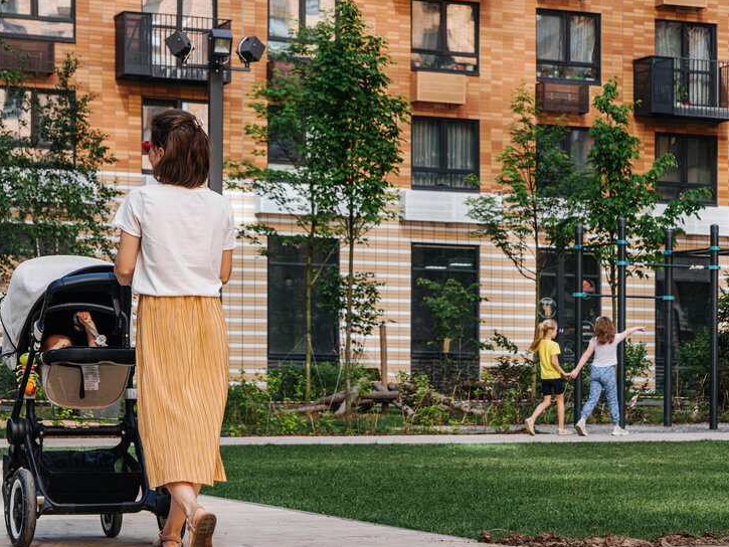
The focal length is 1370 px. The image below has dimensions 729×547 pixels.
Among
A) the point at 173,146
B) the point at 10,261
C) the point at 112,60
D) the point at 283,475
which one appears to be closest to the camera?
the point at 173,146

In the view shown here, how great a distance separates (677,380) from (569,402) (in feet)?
10.7

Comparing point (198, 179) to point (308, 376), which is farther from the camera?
point (308, 376)

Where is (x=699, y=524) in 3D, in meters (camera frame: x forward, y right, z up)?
(8.42, 2.06, -1.54)

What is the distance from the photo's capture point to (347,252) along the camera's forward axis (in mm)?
35283

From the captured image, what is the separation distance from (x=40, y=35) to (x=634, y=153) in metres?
14.2

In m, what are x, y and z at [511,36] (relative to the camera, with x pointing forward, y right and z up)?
(36.65, 3.92, 6.33)

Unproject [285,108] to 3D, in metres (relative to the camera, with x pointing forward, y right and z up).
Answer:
(26.53, -1.54, 3.21)

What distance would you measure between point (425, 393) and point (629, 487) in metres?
11.3

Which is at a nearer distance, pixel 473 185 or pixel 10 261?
pixel 10 261

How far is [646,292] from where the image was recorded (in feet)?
125

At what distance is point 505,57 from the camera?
3655 centimetres

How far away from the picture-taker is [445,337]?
34.8 metres

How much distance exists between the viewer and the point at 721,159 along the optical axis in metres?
38.9

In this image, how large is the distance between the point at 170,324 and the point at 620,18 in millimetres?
32880

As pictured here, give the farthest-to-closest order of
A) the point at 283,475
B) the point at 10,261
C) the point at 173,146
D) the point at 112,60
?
the point at 112,60 → the point at 10,261 → the point at 283,475 → the point at 173,146

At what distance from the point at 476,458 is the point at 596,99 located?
39.9 ft

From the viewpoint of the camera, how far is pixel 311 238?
92.5 feet

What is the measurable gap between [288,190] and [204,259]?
26.9m

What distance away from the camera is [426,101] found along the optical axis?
35.3 metres

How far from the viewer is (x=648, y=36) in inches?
1505

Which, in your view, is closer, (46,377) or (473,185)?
(46,377)

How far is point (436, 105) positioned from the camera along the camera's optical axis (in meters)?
35.8
